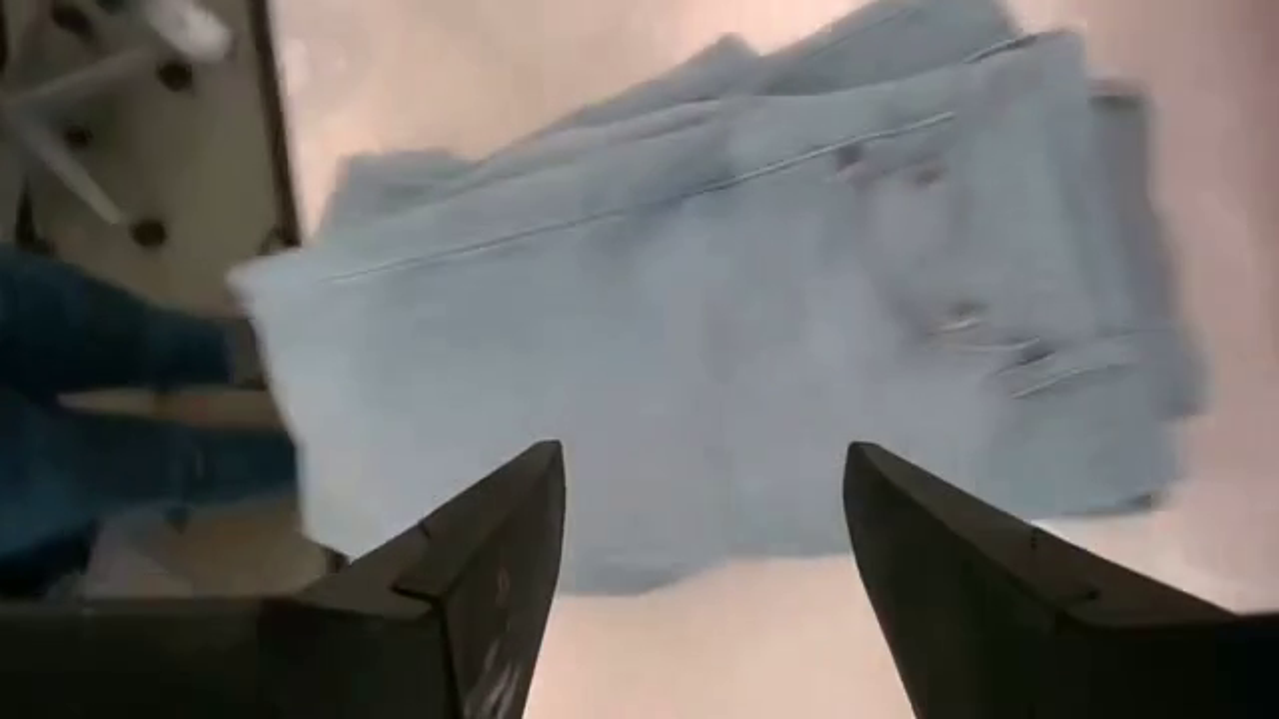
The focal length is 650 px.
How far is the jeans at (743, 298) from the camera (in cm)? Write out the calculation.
True size: about 49.3 cm
Opposite edges: (271, 377), (1158, 230)
Size in the image = sqrt((1158 - 271)^2 + (377 - 230)^2) = 899 px
Depth = focal length * true size / size in the image = 650 * 49.3 / 899 = 35.6 cm
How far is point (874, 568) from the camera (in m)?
0.094
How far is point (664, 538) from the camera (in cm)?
37.6
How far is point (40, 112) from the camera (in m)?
1.594
